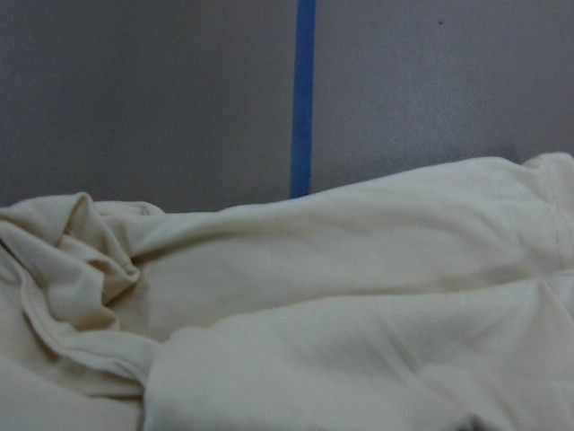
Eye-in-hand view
How far away from the viewer does the spot at pixel x=534, y=86 sit?
a) 22 cm
b) 34 cm
=> a
How far is the spot at pixel x=524, y=372 from where the picture was taken?
a) 52 cm
b) 90 cm
c) 30 cm
d) 17 cm
=> d
What's the distance to the spot at pixel x=197, y=49 from the camera position?
a) 43 cm
b) 22 cm
c) 6 cm
d) 11 cm
=> b
i need the depth for the spot at pixel x=113, y=268
a) 33 cm
b) 8 cm
c) 17 cm
d) 66 cm
=> c
Work out whether the spot at pixel x=477, y=42 or the spot at pixel x=47, y=417 is the more distant one.
a) the spot at pixel x=477, y=42
b) the spot at pixel x=47, y=417
=> a
